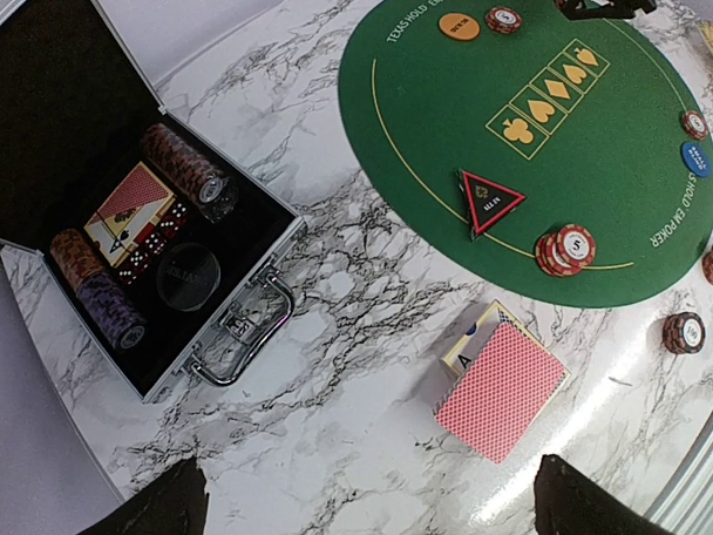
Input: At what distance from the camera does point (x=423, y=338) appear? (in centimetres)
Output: It's about 31.5 centimetres away.
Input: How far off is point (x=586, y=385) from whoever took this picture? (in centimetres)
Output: I'd estimate 29.4 centimetres.
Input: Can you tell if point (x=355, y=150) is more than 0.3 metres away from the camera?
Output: yes
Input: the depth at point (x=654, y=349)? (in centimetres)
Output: Roughly 29.7 centimetres.
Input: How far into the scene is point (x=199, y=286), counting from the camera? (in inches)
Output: 12.8 inches, roughly.
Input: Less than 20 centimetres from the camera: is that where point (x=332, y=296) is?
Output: no
